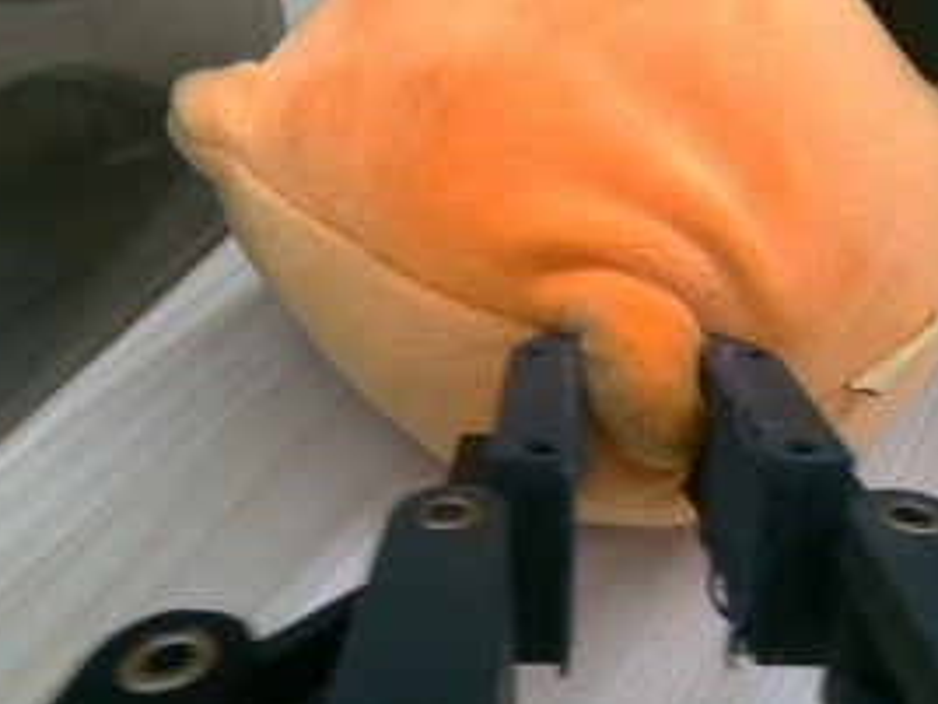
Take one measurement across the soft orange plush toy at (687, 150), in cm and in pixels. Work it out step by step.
True size ≈ 10.1 cm
Opposite edges: (348, 375), (877, 25)
Size in pixels = √((877 - 348)² + (375 - 25)²) = 634 px
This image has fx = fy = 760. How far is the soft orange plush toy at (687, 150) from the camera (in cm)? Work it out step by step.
Distance from the camera = focal length · true size / size in pixels = 760 · 10.1 / 634 = 12.1 cm
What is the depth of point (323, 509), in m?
0.16
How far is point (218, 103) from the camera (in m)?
0.14
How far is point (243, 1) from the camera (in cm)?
19.3
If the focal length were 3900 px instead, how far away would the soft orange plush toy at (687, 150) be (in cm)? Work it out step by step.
Distance from the camera = focal length · true size / size in pixels = 3900 · 10.1 / 634 = 62.1 cm
